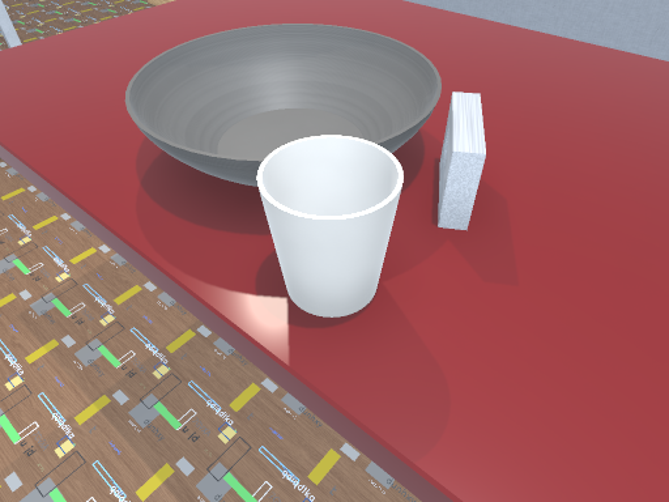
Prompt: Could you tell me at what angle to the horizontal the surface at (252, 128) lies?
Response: 0 deg

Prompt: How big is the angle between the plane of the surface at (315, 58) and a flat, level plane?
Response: 49 deg

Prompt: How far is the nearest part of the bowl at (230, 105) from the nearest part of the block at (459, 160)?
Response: 9 millimetres

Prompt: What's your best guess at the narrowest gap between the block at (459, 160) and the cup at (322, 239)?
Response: 58 millimetres

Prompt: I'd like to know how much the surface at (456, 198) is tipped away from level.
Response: 90 deg

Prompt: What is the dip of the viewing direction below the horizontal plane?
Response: 44 deg

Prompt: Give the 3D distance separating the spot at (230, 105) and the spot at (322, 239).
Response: 278 millimetres

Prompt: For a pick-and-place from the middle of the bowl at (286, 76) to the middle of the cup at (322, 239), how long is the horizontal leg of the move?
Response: 170 millimetres

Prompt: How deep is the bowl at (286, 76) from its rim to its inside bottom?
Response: 62 millimetres

